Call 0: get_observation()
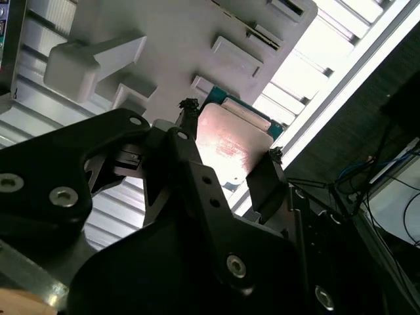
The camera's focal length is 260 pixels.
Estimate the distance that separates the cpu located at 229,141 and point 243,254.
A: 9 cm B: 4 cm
A

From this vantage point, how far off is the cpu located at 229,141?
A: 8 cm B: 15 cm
B

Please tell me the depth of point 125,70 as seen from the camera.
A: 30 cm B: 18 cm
A

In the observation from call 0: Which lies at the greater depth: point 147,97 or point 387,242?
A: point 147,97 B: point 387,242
B

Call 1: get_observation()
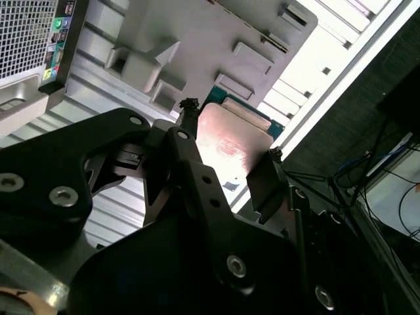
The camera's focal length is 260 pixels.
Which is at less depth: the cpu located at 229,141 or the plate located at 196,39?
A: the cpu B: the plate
A

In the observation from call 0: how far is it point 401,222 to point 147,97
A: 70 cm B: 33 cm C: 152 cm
C

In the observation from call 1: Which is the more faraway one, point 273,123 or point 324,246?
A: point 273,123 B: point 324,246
A

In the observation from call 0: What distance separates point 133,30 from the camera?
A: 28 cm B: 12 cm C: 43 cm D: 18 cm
A

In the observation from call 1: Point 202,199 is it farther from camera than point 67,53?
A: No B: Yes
A

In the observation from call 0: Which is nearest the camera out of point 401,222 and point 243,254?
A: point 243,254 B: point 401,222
A

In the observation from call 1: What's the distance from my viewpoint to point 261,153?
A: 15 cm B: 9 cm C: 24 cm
A

